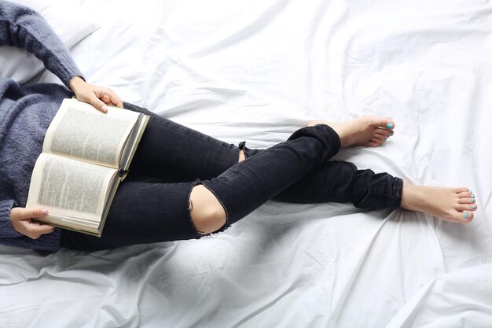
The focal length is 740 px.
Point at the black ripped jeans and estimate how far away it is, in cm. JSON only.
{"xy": [226, 182], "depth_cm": 165.3}
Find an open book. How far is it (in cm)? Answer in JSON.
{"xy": [84, 164], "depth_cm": 166.4}
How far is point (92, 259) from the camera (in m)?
1.79
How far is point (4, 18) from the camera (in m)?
1.85
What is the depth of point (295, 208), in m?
1.85
